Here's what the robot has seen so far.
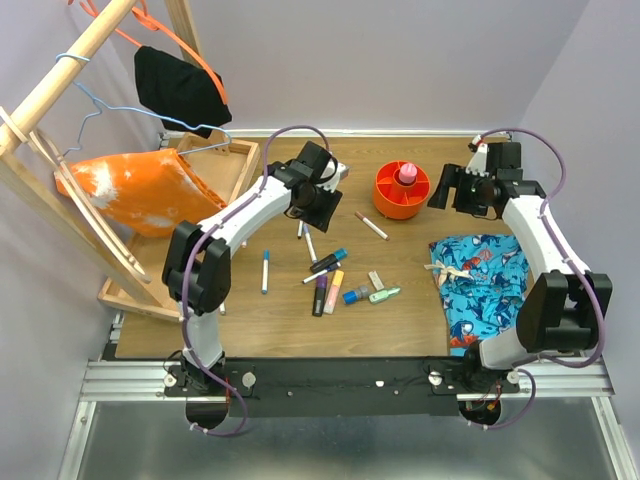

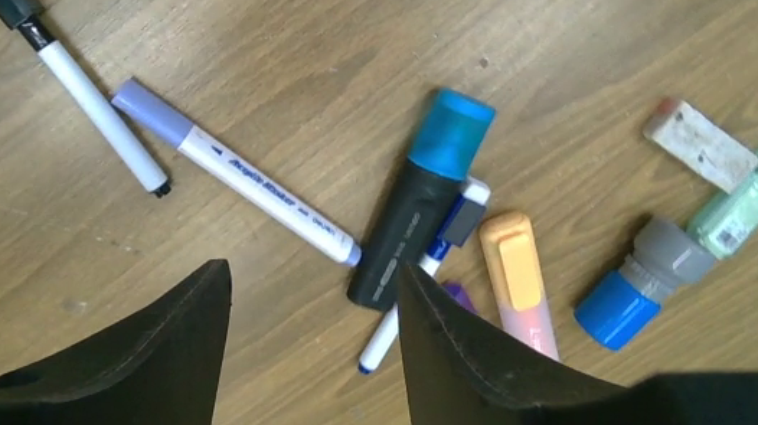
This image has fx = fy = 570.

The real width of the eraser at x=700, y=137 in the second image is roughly 2 centimetres.
